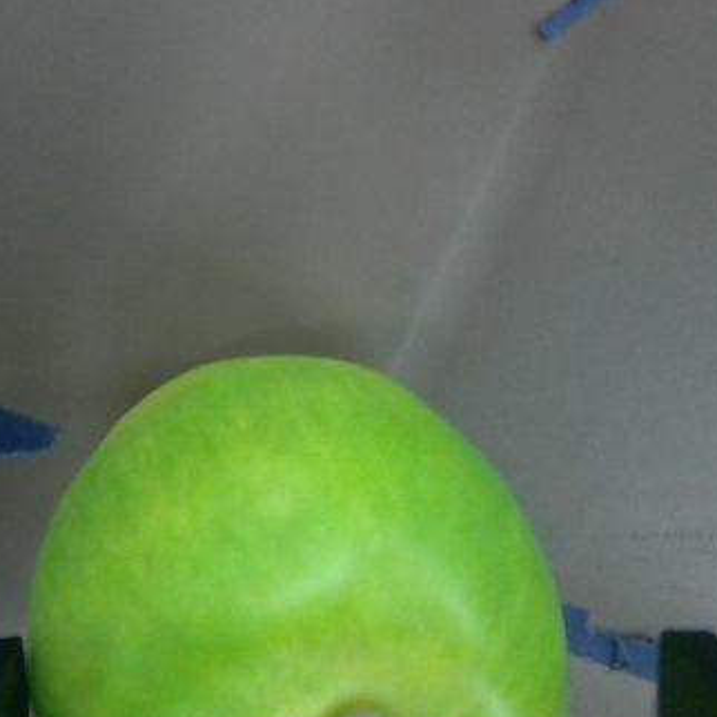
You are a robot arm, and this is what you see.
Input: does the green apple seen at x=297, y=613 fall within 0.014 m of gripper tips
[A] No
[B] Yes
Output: A
